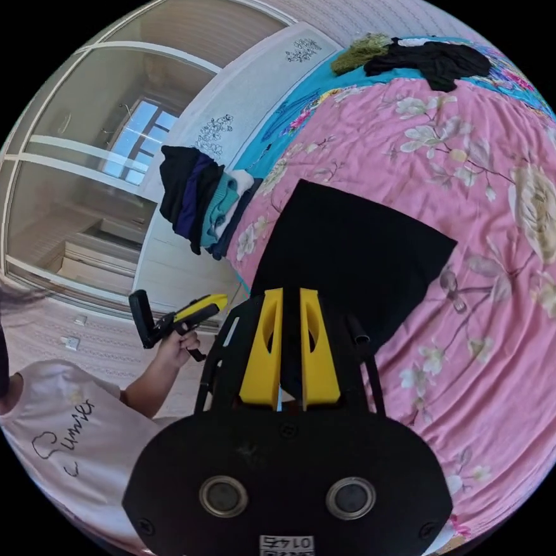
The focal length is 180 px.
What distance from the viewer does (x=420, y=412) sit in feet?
0.466

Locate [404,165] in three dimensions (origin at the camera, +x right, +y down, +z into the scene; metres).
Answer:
(0.239, -0.221, 0.252)

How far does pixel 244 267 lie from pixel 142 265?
3.676 ft

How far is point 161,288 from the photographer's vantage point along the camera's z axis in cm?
132.7

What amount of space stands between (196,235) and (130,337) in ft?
3.982

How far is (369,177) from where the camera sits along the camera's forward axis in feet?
0.998

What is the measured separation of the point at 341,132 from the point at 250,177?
39.0 cm

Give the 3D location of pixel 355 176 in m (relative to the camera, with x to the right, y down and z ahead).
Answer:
(0.163, -0.220, 0.330)

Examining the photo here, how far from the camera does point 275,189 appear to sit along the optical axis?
55.7 centimetres

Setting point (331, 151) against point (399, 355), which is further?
point (331, 151)

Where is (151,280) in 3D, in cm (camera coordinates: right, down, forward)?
(-103.5, 0.7, 125.8)

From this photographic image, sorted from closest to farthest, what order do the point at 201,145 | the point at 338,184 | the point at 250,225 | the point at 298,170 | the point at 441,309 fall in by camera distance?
the point at 441,309 < the point at 338,184 < the point at 298,170 < the point at 250,225 < the point at 201,145

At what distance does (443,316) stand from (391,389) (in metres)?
0.120

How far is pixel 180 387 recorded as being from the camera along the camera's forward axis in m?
1.026

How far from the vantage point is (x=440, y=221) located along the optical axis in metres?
0.193

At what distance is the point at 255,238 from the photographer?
1.796ft

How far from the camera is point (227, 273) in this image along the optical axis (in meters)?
1.568

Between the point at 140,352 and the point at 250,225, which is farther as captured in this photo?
the point at 140,352

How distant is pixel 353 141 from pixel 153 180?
3.712 feet

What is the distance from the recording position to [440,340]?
15.9 centimetres

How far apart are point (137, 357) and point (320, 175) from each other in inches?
62.63

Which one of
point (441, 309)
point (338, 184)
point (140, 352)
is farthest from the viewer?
point (140, 352)

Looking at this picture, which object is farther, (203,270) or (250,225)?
(203,270)
